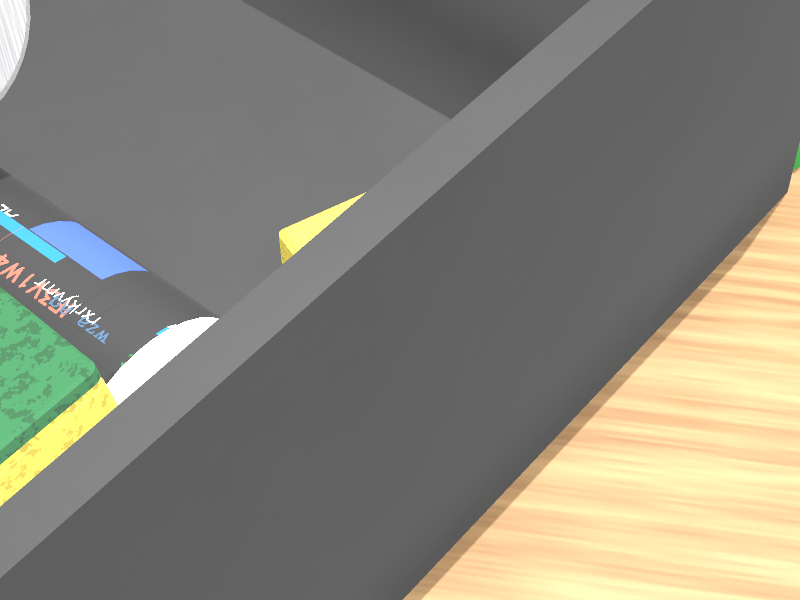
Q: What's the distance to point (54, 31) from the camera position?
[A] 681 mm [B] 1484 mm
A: [A]
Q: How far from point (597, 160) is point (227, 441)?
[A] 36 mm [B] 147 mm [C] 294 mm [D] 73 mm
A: [B]
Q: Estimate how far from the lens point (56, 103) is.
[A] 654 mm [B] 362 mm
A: [A]
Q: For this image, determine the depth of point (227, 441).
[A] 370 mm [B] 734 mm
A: [A]
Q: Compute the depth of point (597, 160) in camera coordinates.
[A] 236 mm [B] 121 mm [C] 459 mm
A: [C]
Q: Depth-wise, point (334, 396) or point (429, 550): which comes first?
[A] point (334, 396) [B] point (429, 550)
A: [A]
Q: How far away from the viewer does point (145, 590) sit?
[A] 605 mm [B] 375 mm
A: [B]
